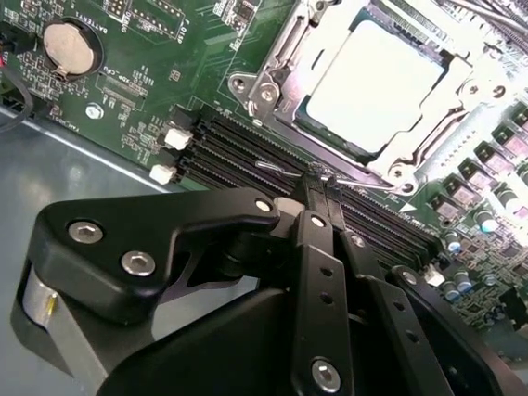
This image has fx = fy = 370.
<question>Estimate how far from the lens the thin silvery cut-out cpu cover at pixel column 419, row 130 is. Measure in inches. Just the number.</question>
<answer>6.2</answer>
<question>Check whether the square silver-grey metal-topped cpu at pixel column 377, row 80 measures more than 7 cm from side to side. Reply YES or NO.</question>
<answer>NO.</answer>
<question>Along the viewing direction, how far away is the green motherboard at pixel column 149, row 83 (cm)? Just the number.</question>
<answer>16.0</answer>
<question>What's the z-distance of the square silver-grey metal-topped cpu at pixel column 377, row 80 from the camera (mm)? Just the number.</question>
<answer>146</answer>
